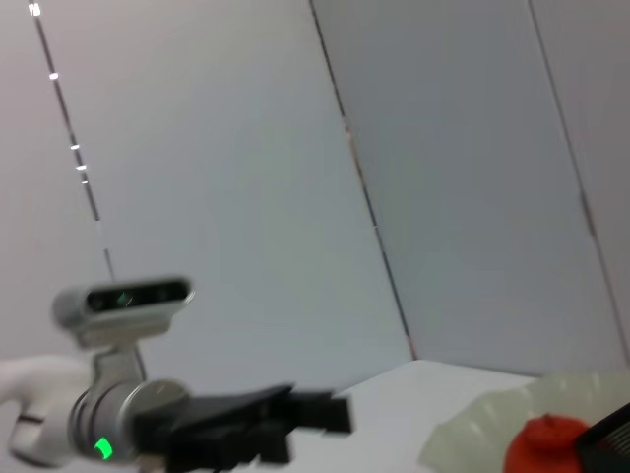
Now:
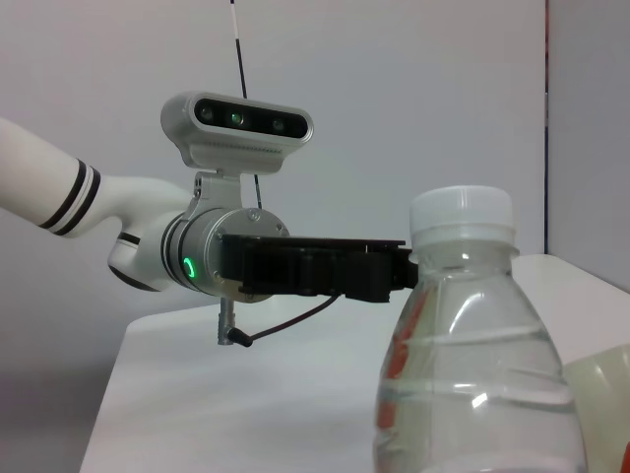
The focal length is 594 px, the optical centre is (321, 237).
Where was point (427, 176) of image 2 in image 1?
[298, 315]
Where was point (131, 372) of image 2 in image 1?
out of view
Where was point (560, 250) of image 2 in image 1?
[425, 353]
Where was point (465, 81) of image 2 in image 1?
[308, 230]
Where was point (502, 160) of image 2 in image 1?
[356, 287]
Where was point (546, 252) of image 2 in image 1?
[415, 357]
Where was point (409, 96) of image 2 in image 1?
[265, 250]
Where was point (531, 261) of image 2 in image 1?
[405, 369]
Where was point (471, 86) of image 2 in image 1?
[314, 233]
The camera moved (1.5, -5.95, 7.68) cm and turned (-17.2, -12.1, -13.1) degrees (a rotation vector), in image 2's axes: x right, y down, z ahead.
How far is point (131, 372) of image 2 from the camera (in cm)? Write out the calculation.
Match in image 1: out of view, so can't triangulate
Depth ~ 63.9 cm
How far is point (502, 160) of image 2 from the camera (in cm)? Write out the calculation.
Match in image 1: (356, 287)
Lens distortion: small
Corrected for the turn = (356, 287) rotated by (17.2, 12.1, 13.1) degrees = (495, 128)
Shift in y = 128 - 160 = -32 px
Pixels from centre = 128 - 237 = -109 px
Depth = (focal length * move down - pixels from centre * move ahead) / shift = (594 * (-5.95) - (-109) * 7.68) / (-32) = (-3534.3 - (-837.12)) / (-32) = -2697.18 / (-32) = 84.3 cm
